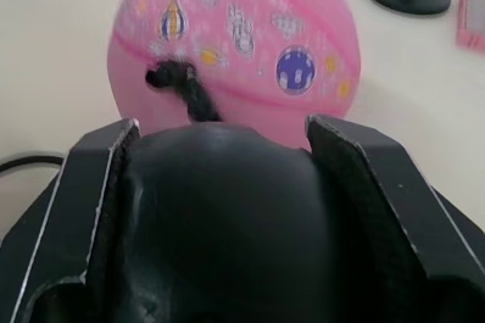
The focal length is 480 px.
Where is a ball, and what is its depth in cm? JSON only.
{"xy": [238, 6], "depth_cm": 26.8}
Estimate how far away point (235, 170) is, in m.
0.071
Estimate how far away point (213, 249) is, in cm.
6.3
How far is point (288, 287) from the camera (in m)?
0.060
